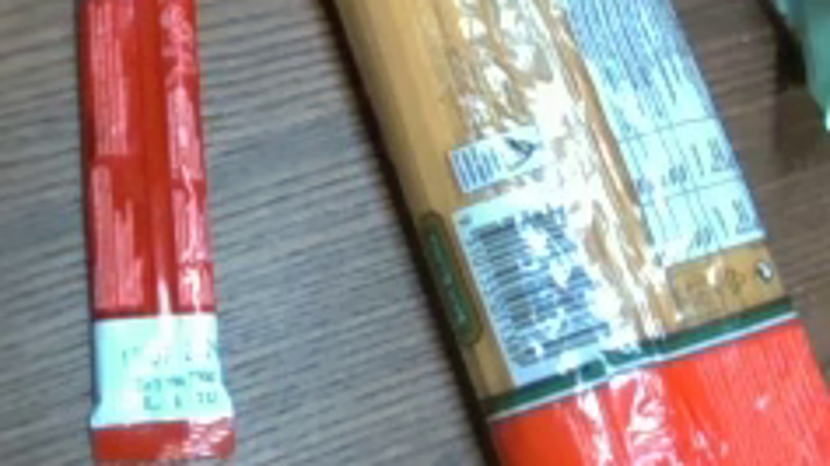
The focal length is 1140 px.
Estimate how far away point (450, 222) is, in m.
0.27
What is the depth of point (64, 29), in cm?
29.0
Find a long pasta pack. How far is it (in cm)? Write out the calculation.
Location: (590, 240)
Opposite edges: (397, 172), (695, 71)
Apparent span = sqrt((695 - 397)^2 + (172 - 71)^2) = 315 px
True span: about 7.8 cm
Distance from the camera = focal length * true span / apparent span = 1140 * 7.8 / 315 = 28.2 cm
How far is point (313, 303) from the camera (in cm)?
28.6
